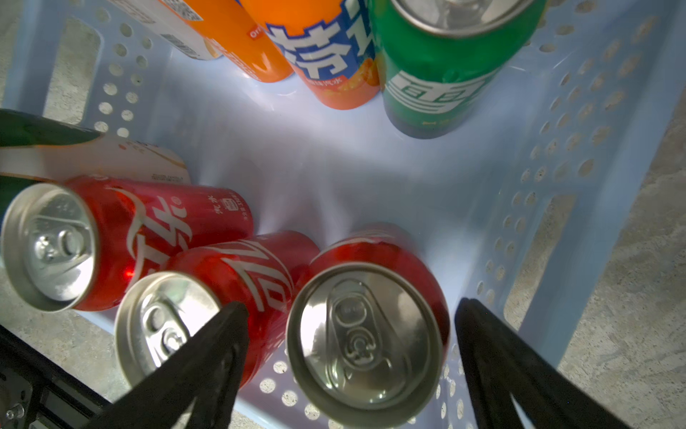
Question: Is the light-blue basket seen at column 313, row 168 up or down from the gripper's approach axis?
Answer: up

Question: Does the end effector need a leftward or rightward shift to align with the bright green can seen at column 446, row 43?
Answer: right

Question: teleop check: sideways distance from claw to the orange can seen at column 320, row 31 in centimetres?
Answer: left: 1.3

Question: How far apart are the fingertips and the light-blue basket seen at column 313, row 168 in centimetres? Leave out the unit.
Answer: 14.0

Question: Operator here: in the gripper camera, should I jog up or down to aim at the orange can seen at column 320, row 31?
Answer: up

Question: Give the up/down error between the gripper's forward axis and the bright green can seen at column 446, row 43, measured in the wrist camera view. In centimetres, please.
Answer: up: 9.9

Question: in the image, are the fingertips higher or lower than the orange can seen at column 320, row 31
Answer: lower

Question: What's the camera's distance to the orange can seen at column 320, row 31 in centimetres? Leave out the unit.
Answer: 10.9

